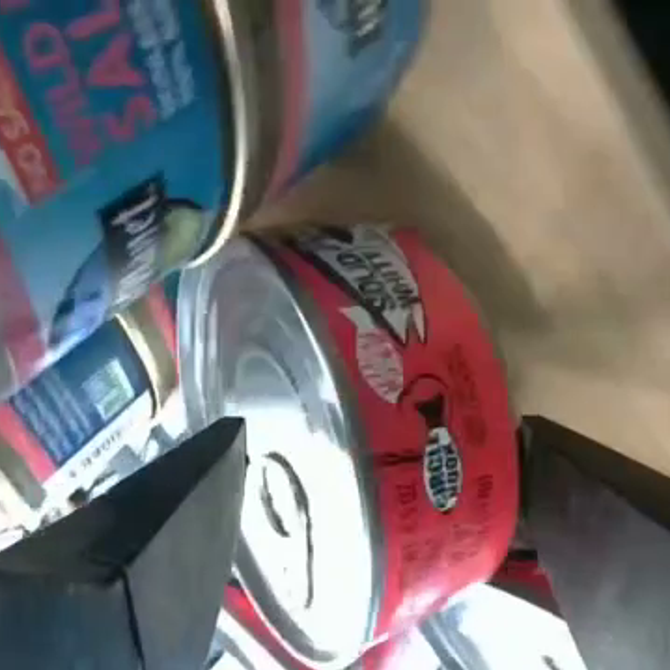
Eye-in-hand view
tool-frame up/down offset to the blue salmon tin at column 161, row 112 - up 5.6 cm
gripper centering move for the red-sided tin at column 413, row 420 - right 0.3 cm, then up 1.1 cm
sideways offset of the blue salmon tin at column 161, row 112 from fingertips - left 2.8 cm
